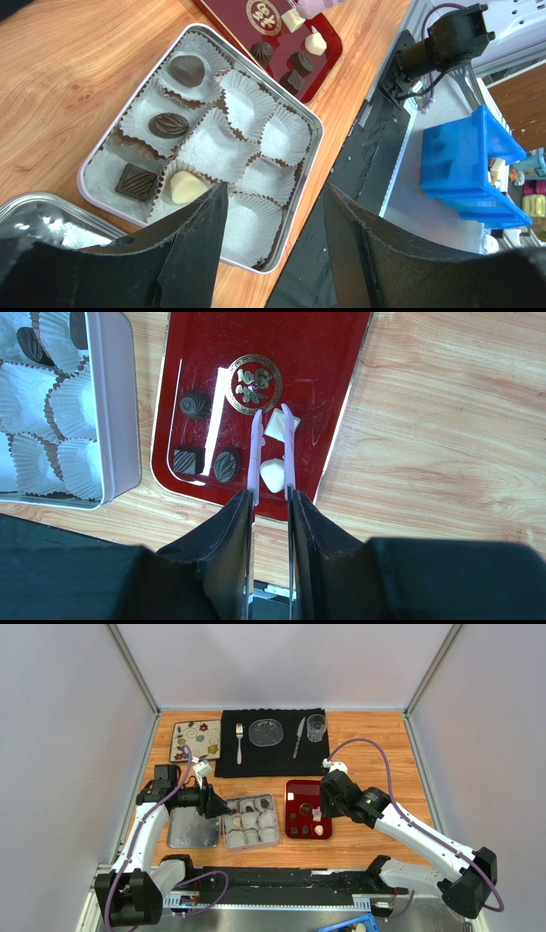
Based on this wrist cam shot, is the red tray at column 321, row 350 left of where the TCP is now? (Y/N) N
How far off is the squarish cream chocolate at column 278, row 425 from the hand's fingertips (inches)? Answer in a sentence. That's about 4.8 inches.
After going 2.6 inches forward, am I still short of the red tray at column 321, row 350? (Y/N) Y
